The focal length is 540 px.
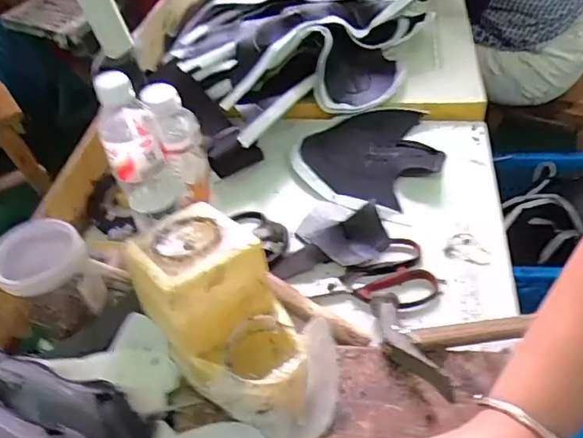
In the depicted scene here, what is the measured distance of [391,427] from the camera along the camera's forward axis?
1.547ft

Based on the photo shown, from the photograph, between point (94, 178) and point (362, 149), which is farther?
point (362, 149)

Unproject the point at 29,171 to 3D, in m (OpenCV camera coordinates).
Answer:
(-0.713, -0.131, 1.462)

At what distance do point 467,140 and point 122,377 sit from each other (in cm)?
56.5

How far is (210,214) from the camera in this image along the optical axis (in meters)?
0.533

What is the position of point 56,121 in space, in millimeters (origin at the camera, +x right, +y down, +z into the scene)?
(-846, -350, 1932)

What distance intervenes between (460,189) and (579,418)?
43.7cm

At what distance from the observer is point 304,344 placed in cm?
48.7

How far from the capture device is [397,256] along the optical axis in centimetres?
62.9

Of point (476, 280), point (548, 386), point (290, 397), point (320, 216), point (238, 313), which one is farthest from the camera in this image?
point (320, 216)

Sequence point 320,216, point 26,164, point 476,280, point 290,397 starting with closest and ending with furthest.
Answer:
point 290,397
point 476,280
point 320,216
point 26,164

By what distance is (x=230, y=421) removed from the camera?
47.7cm

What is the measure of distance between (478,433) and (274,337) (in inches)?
9.05

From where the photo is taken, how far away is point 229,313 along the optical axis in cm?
49.7

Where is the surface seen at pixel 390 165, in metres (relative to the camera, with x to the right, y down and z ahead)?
(0.137, -0.073, 0.741)

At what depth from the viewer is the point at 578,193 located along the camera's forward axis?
1063 mm

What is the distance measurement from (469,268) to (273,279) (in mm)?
227

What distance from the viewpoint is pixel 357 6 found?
2.896 ft

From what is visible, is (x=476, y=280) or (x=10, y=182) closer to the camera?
(x=476, y=280)

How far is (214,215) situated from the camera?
1.752 feet

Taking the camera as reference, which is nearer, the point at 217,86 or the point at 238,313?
the point at 238,313

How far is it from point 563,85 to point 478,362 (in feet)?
3.191

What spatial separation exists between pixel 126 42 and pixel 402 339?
500mm
